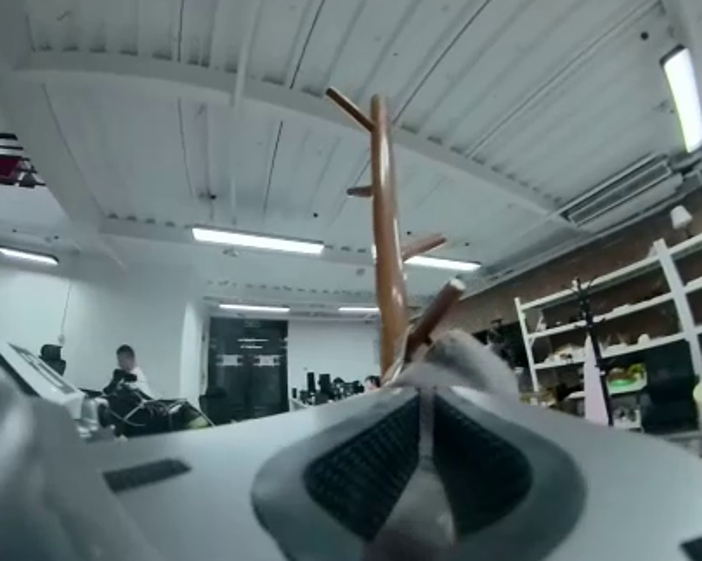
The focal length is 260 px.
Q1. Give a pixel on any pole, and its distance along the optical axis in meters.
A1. (x=385, y=260), 0.28 metres

